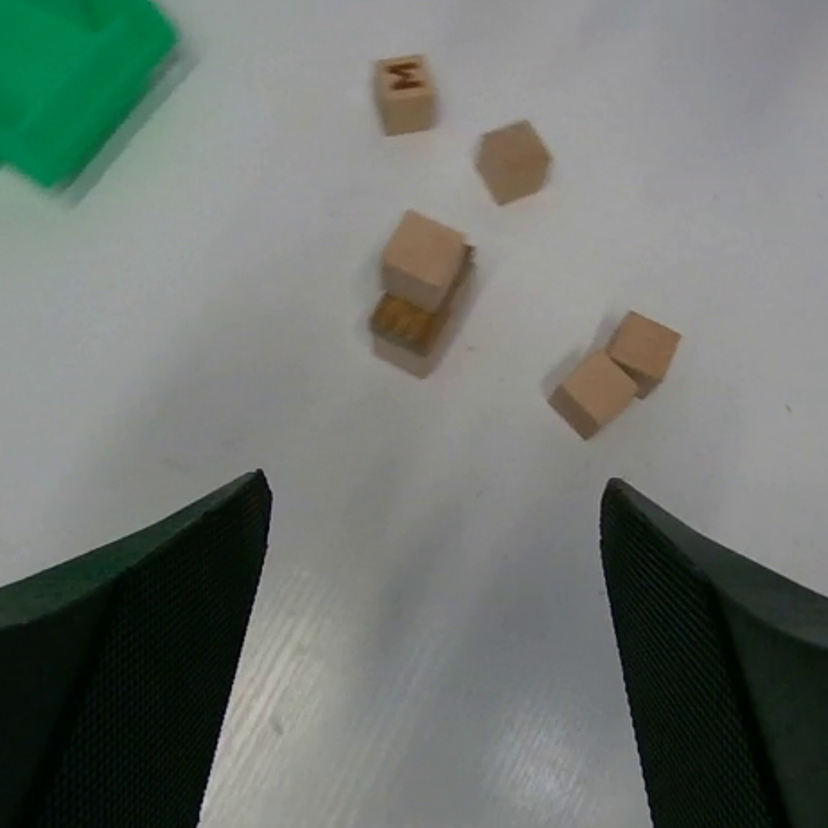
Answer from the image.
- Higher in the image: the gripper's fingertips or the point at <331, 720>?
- The gripper's fingertips.
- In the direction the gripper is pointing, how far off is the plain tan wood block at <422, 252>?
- 17.0 centimetres.
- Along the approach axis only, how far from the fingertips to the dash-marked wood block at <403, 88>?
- 31.4 centimetres.
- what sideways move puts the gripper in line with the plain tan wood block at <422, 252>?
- Left 1.2 centimetres.
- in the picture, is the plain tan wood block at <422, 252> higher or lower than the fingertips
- Higher.
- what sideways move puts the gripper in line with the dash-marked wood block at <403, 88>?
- Left 3.0 centimetres.
